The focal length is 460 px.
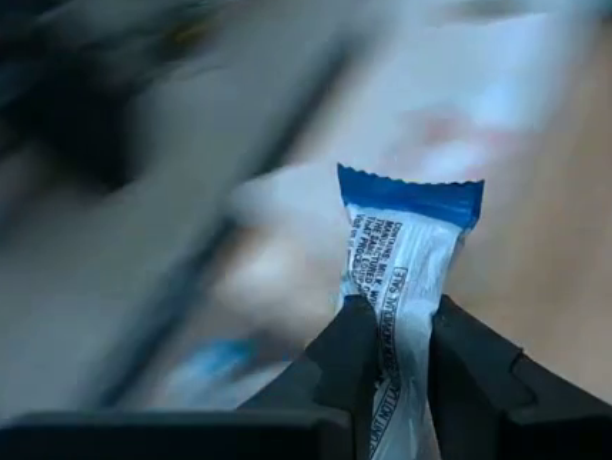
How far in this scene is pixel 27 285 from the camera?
7.524 ft

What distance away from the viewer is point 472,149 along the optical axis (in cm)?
30.7

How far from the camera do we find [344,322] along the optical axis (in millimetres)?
89

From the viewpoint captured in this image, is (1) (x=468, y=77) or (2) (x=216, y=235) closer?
(1) (x=468, y=77)

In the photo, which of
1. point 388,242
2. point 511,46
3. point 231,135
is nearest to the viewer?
point 388,242

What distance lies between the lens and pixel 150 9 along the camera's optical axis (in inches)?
122.10

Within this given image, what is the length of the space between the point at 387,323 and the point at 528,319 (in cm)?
17.7

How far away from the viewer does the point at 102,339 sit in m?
1.81

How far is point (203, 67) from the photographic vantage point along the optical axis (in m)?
2.58

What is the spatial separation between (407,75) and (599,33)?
0.460ft

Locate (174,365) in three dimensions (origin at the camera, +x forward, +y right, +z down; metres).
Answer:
(0.314, -0.086, 0.089)

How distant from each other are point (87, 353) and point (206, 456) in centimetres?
199.8

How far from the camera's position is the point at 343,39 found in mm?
434

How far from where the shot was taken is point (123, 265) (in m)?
1.99

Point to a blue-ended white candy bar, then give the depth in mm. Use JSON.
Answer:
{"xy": [397, 265], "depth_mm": 100}

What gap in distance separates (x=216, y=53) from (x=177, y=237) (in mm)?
1216

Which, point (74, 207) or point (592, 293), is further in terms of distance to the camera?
point (74, 207)

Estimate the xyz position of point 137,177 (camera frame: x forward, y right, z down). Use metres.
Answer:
(2.314, -0.801, -0.250)
